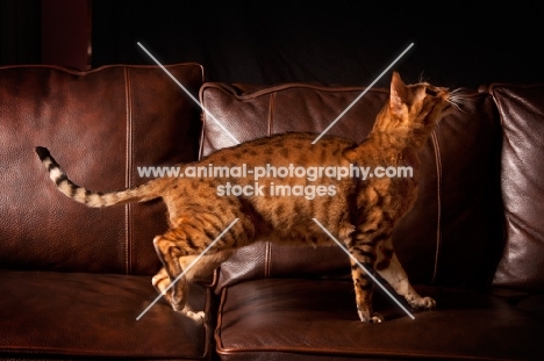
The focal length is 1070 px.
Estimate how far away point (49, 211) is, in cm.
192.3
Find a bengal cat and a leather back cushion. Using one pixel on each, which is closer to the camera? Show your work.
Bengal cat: at (294, 199), depth ≈ 177.4 cm
Leather back cushion: at (442, 183), depth ≈ 197.2 cm
Depths: 177.4 < 197.2
Answer: bengal cat
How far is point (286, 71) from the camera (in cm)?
229.8
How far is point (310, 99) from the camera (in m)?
2.01
